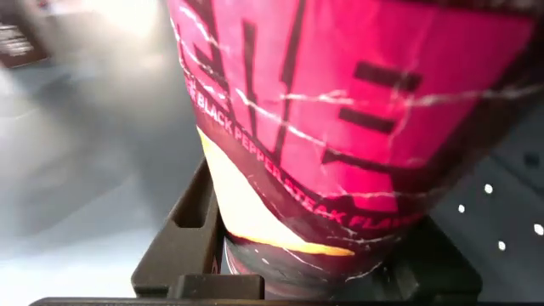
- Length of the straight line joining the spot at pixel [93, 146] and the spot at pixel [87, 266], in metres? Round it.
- I get 0.11 metres.
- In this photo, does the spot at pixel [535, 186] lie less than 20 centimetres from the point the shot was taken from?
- Yes
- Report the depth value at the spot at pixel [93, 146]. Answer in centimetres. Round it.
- The spot at pixel [93, 146] sits about 24 centimetres away.
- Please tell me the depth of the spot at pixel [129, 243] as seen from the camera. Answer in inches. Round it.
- Maybe 7 inches.
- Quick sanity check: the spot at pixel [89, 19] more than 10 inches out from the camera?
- Yes
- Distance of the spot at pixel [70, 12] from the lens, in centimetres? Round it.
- The camera is 37 centimetres from the spot at pixel [70, 12].
